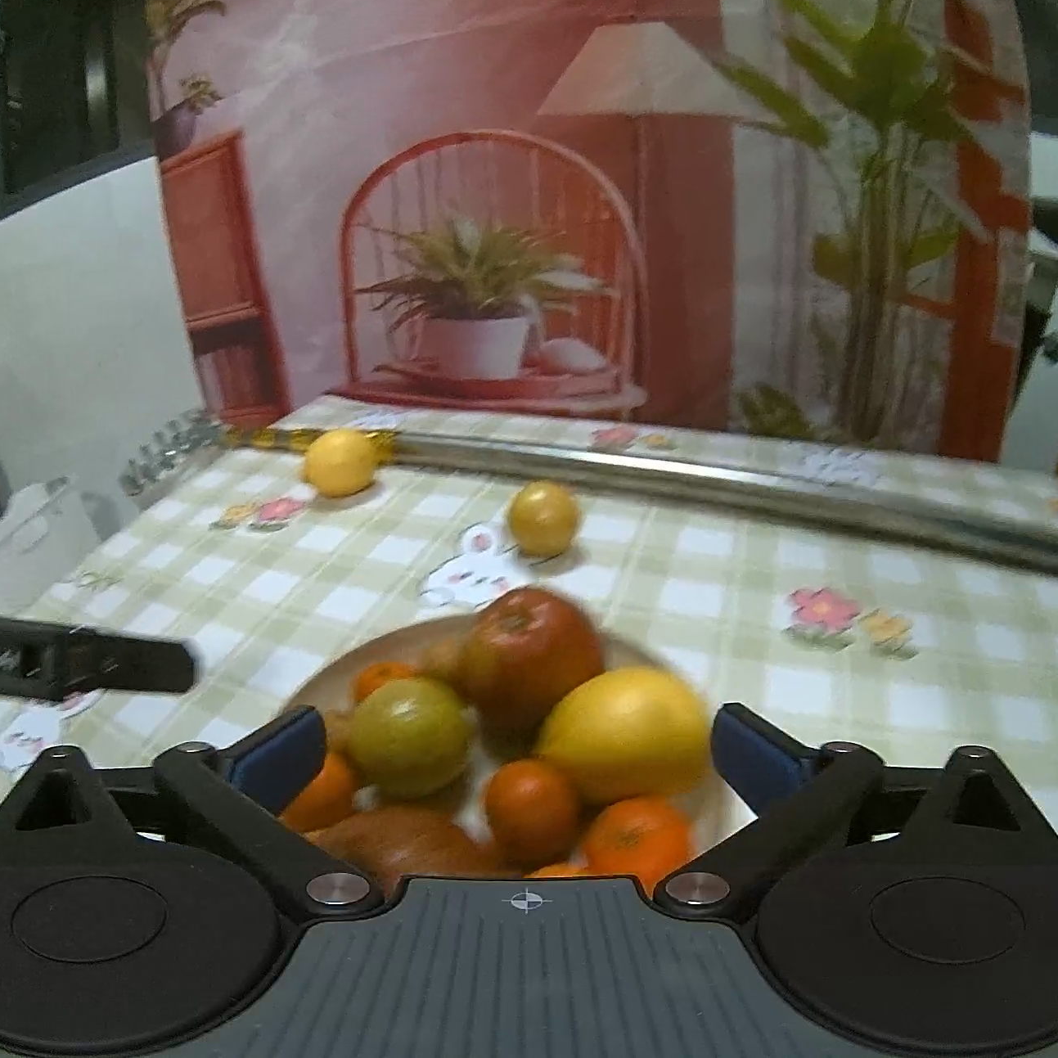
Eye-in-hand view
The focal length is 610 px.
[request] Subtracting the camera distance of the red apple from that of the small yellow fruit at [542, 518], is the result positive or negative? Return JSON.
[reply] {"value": "positive"}
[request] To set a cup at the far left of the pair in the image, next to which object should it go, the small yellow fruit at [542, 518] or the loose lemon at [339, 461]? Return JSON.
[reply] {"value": "the loose lemon"}
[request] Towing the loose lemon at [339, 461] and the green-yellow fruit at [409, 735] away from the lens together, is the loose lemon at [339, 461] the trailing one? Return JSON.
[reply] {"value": "no"}
